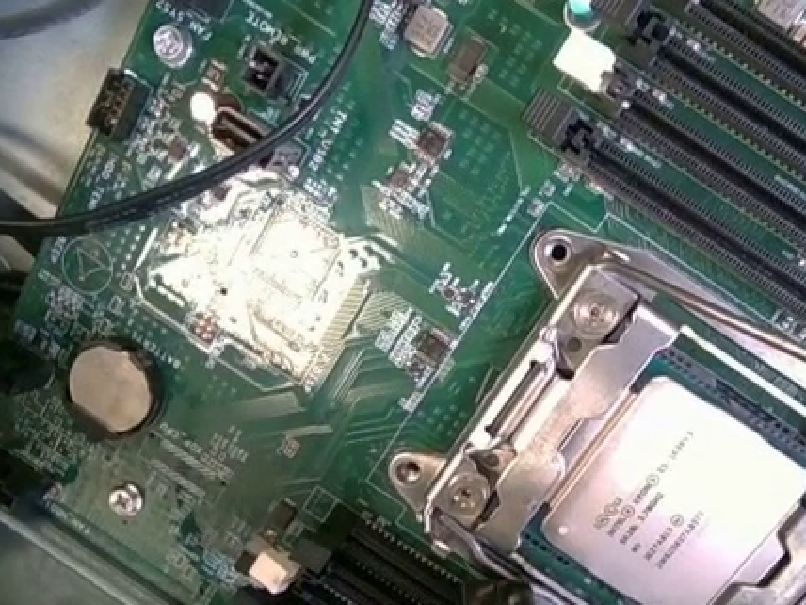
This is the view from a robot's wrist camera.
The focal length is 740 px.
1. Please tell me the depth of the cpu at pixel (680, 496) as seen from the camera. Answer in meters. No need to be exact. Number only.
0.15
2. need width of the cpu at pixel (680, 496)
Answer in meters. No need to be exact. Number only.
0.04
